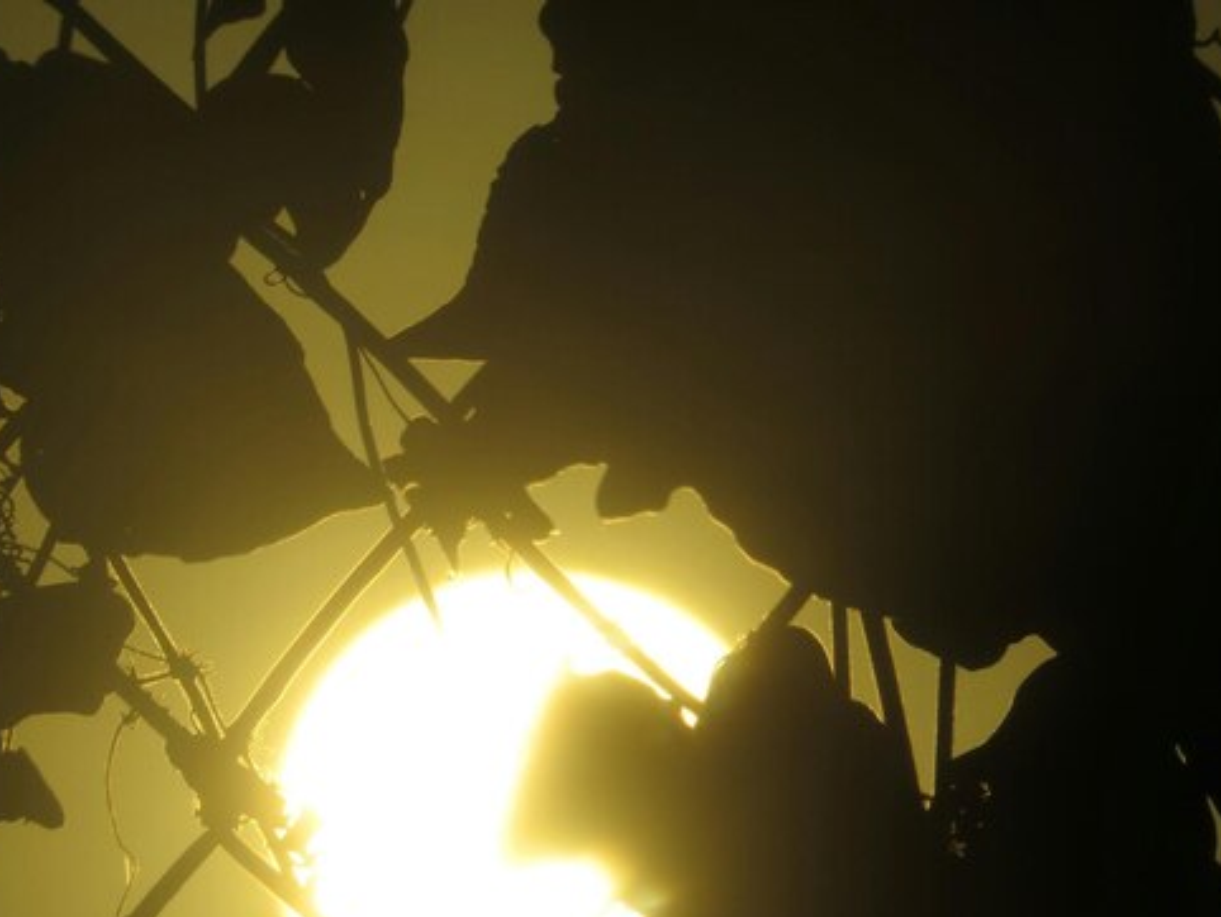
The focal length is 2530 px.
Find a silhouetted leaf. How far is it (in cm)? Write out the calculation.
Pixel: (135, 322)
Opposite edges: (3, 59), (241, 550)
Apparent span = √((241 - 3)² + (550 - 59)²) = 546 px
Real span ≈ 8.0 cm
Distance from the camera = focal length × real span / apparent span = 2530 × 8.0 / 546 = 37.1 cm
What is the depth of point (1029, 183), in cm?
32.8
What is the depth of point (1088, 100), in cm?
32.8
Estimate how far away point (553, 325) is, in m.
0.34
